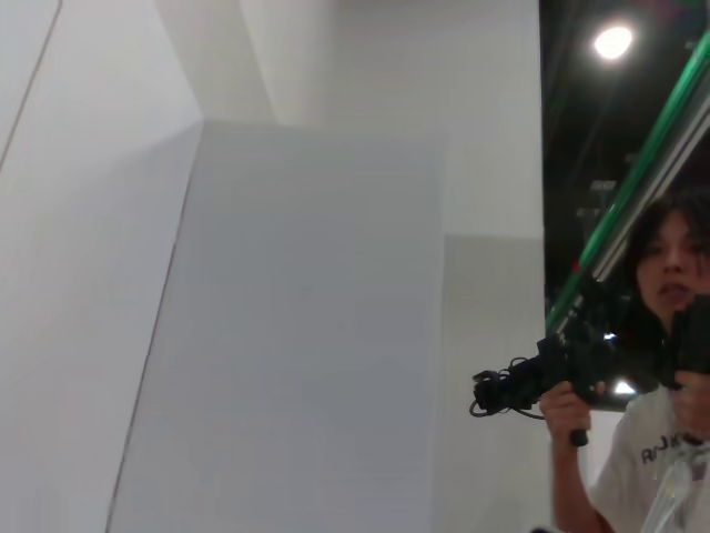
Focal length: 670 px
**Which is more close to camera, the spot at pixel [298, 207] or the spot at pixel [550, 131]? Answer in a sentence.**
It looks like the spot at pixel [298, 207] is nearer.

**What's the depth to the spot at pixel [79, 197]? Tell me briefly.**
Maybe 2.3 ft.

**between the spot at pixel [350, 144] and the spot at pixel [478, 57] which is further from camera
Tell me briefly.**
Looks like the spot at pixel [478, 57].

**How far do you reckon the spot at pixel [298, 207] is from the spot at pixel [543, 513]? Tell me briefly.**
About 3.6 ft.

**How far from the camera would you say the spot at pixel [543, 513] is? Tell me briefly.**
5.4 ft or so.

